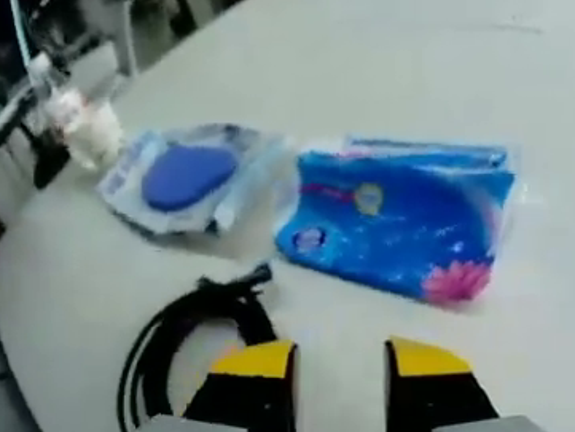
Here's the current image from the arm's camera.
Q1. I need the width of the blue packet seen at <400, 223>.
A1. Around 7.8 centimetres.

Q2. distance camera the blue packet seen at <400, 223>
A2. Around 19.0 centimetres.

